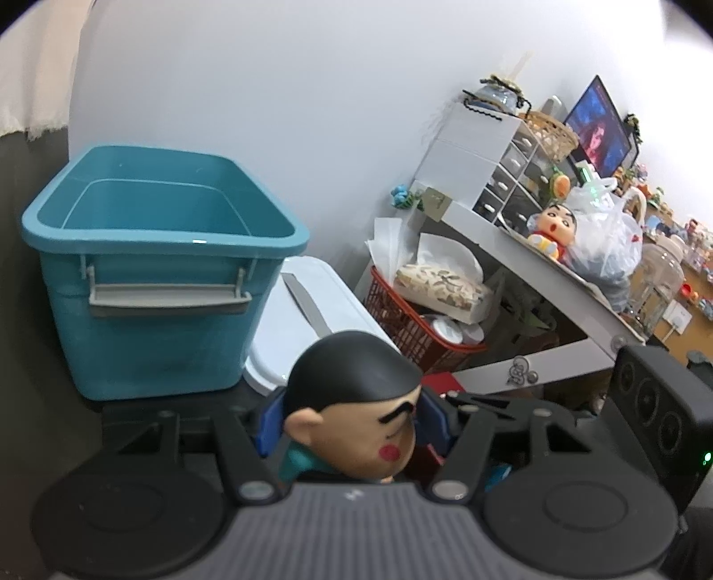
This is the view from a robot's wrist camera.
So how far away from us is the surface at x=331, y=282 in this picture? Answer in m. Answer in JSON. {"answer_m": 0.483}
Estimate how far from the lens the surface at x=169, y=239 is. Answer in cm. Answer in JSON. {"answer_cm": 14.9}
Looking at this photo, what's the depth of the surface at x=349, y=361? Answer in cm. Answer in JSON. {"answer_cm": 12.3}
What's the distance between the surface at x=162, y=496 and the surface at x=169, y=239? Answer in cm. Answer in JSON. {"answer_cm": 13.6}
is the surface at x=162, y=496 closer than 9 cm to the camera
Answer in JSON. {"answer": true}
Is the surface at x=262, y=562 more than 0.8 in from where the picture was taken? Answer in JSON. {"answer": true}
